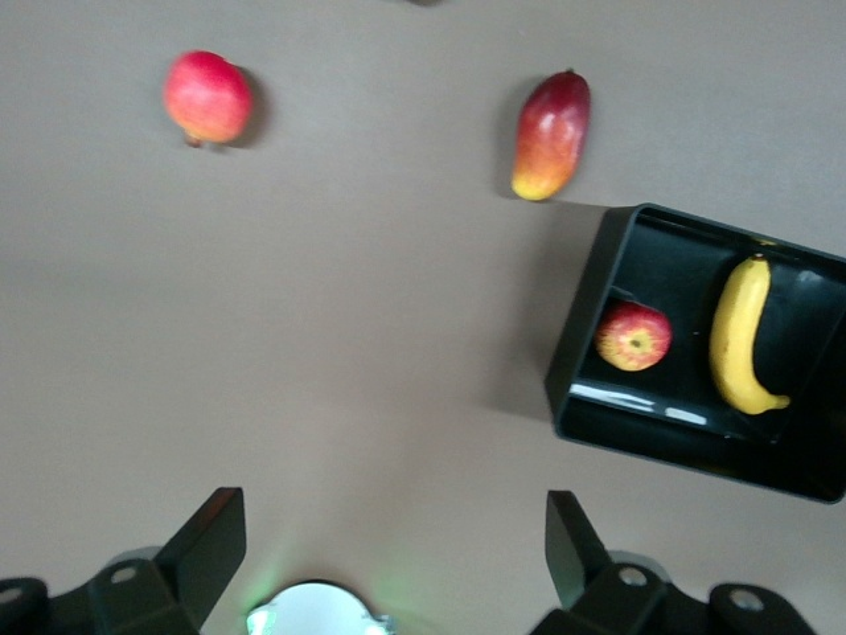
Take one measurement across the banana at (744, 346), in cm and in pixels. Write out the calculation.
Actual size ≈ 16.8 cm
Endpoints: (733, 271), (755, 414)
Size in the image = √((755 − 733)² + (414 − 271)²) = 145 px
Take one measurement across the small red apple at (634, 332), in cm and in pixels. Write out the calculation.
Actual size ≈ 6.8 cm
Endpoints: (618, 366), (648, 307)
Size in the image = √((648 − 618)² + (366 − 307)²) = 66 px
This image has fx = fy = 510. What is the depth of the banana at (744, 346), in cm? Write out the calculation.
Distance = focal length × actual size / size in the image = 510 × 16.8 / 145 = 59.1 cm
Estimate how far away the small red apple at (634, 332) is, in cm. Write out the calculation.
Distance = focal length × actual size / size in the image = 510 × 6.8 / 66 = 52.5 cm
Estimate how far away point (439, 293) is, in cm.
58.1
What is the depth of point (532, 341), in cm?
59.7
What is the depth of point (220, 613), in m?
0.719
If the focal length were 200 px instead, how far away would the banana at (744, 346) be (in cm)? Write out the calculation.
Distance = focal length × actual size / size in the image = 200 × 16.8 / 145 = 23.2 cm
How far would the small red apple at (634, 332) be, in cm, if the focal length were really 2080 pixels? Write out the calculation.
Distance = focal length × actual size / size in the image = 2080 × 6.8 / 66 = 214.3 cm
